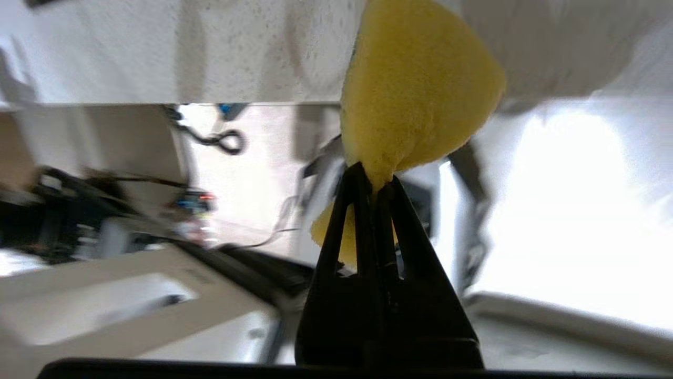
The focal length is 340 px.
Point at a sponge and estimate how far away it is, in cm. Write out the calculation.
Pixel: (424, 86)
Edges: (342, 139), (467, 26)
Size in pixels = √((467 − 342)² + (139 − 26)²) = 169 px
Actual size ≈ 5.6 cm
Distance = focal length × actual size / size in pixels = 340 × 5.6 / 169 = 11.3 cm
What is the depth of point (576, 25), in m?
0.145
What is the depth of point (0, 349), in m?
0.239
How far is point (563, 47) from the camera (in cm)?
15.1
